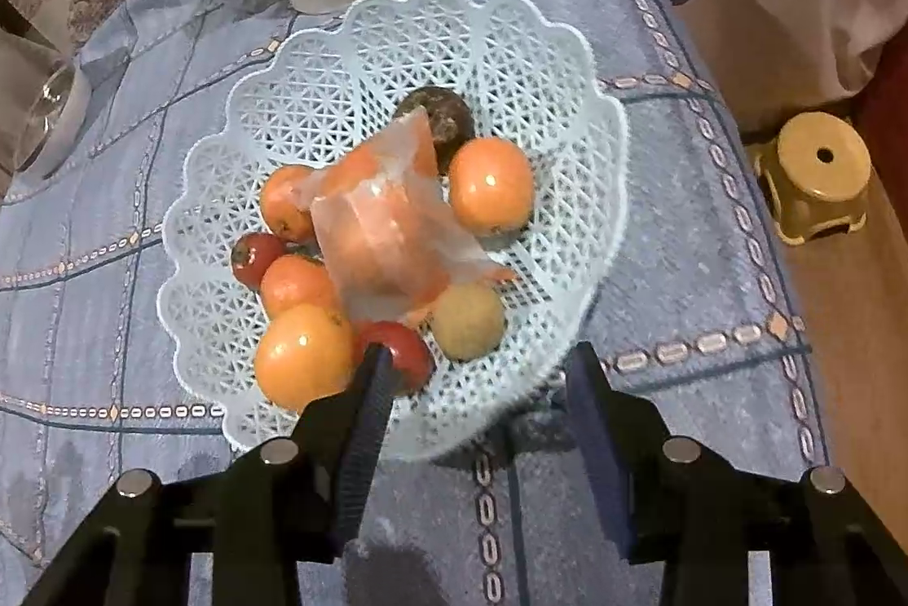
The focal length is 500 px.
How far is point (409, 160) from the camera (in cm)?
18.6
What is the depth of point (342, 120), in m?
0.259
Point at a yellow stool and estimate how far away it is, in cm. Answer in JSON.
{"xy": [813, 173], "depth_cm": 73.2}
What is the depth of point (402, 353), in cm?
17.6
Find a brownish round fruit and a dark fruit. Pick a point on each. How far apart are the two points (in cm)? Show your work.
Brownish round fruit: pixel (288, 221), depth ≈ 22.0 cm
Dark fruit: pixel (252, 254), depth ≈ 21.4 cm
Offset in the image plane ≈ 2.2 cm
Depth offset = 22.0 - 21.4 = 0.6 cm
Distance = √(offset in the image plane² + depth offset²) = √(2.2² + 0.6²) = 2.3 cm
